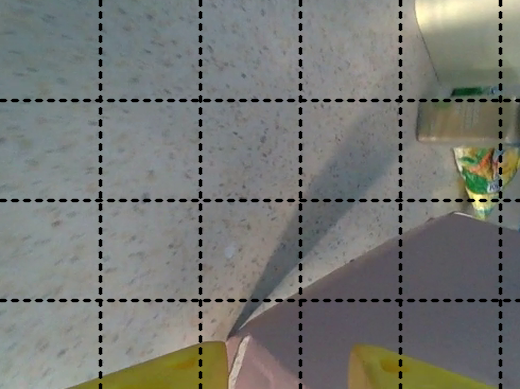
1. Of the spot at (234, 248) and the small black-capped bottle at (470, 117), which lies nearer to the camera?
The spot at (234, 248)
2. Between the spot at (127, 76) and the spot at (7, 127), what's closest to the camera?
The spot at (7, 127)
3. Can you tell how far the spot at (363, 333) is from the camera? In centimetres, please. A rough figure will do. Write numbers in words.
Twenty centimetres
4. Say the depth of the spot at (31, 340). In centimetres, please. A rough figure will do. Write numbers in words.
Seventeen centimetres
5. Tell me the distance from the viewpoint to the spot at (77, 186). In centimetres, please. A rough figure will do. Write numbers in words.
Eighteen centimetres
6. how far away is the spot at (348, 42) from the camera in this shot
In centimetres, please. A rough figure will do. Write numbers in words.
Thirty-one centimetres
